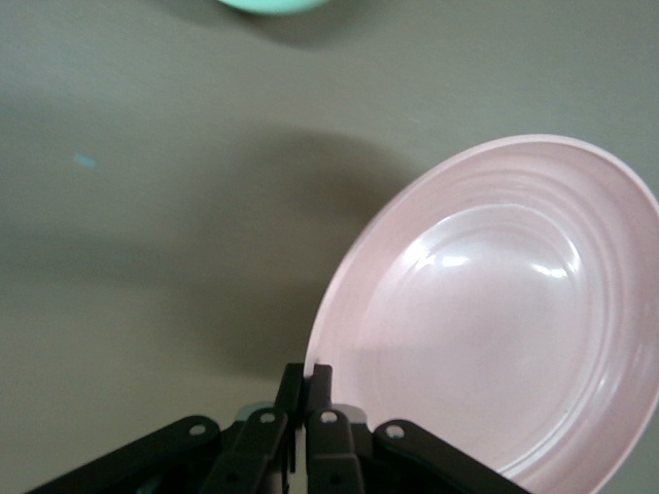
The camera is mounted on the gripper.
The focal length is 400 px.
The surface at (228, 89) is at a depth of 27 centimetres.
From the viewpoint of this photo, the surface at (21, 322) is 30 centimetres away.
The distance from the surface at (635, 473) to the surface at (168, 361) is 50 centimetres.
